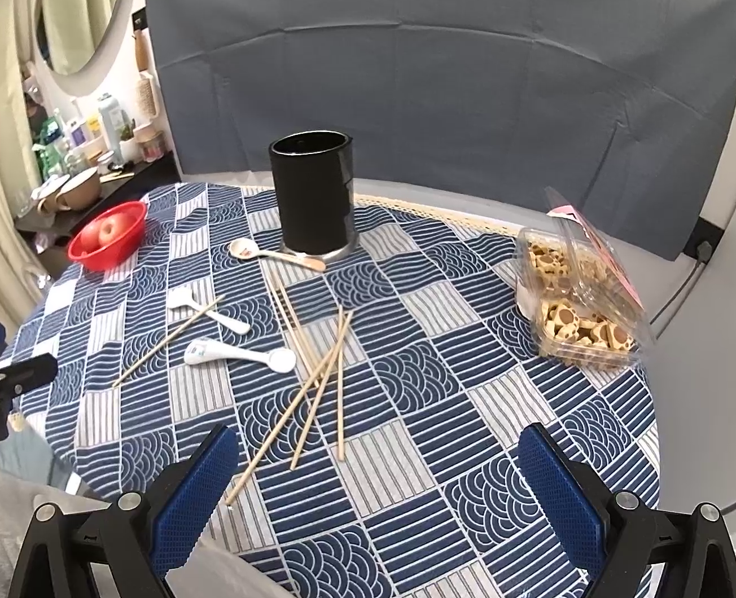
[request] Compare the depth of the spot at pixel (511, 544) and the spot at pixel (453, 347). Which is farther?
[reply] The spot at pixel (453, 347)
[request] In this image, is the spot at pixel (463, 428) over 17 inches away from the camera? True or false?
[reply] False
[request] The spot at pixel (342, 233) further away than the spot at pixel (272, 389)? True or false?
[reply] True
